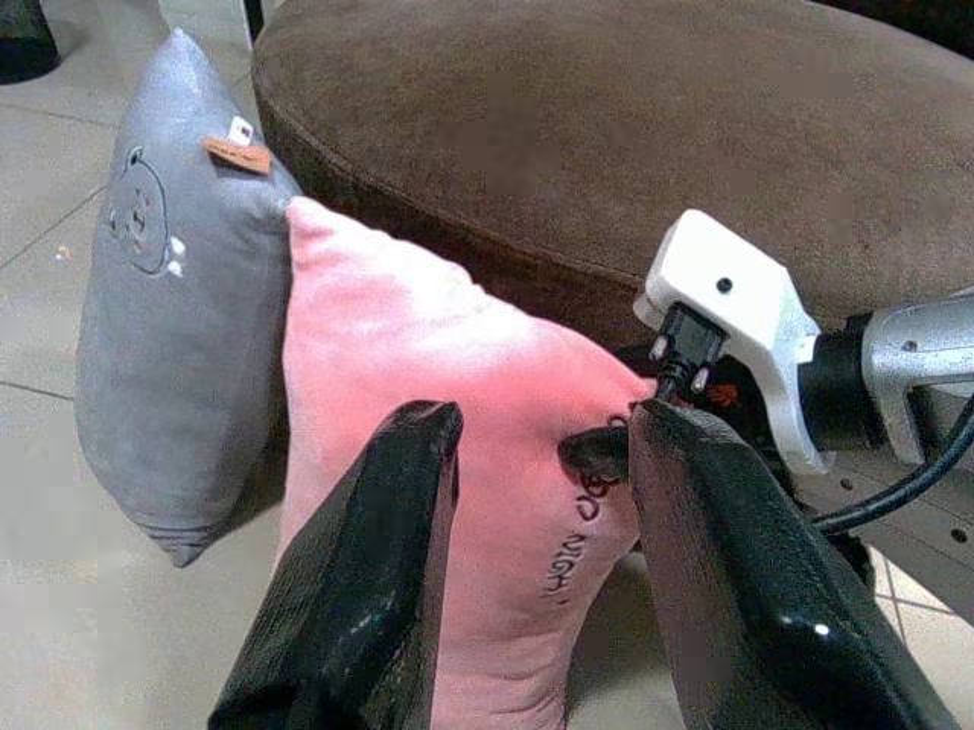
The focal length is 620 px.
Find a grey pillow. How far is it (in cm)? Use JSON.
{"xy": [180, 388], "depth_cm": 44.2}
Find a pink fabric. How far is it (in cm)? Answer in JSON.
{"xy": [390, 323], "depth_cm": 32.2}
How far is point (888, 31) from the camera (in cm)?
49.9
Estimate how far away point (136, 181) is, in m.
0.41
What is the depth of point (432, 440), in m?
0.08
